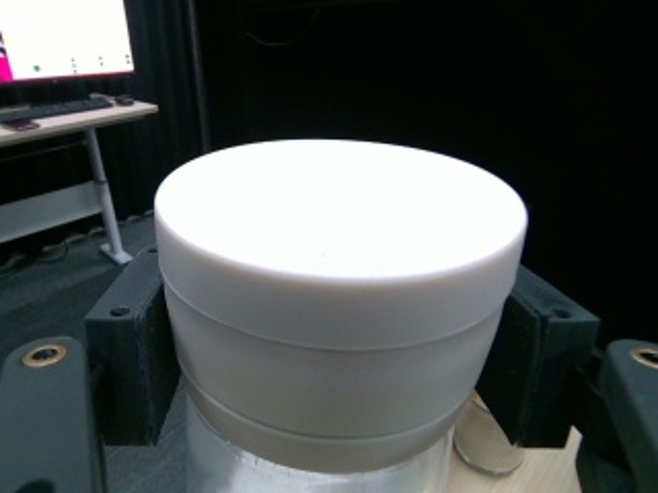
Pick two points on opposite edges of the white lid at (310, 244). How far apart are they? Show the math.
Real size ~ 5.4 cm
Edges: (159, 244), (521, 244)
Size in the image = 521 - 159 = 362 px
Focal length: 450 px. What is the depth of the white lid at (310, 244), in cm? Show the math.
Distance from the camera = focal length * real size / size in the image = 450 * 5.4 / 362 = 6.7 cm
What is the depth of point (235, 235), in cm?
6.4
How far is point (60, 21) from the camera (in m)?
1.463
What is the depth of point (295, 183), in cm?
8.0
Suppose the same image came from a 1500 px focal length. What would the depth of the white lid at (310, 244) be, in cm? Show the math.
Distance from the camera = focal length * real size / size in the image = 1500 * 5.4 / 362 = 22.4 cm
